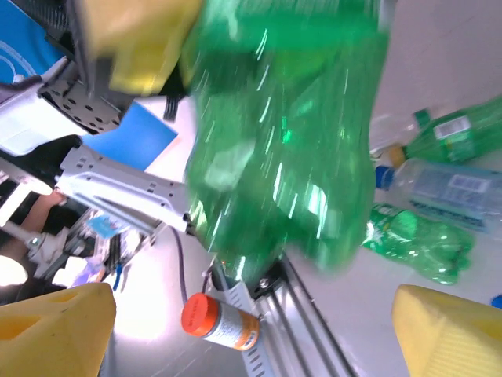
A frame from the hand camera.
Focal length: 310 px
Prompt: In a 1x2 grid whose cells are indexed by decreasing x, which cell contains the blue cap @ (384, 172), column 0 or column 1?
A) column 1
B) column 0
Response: B)

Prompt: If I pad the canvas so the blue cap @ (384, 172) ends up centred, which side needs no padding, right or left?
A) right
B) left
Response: B)

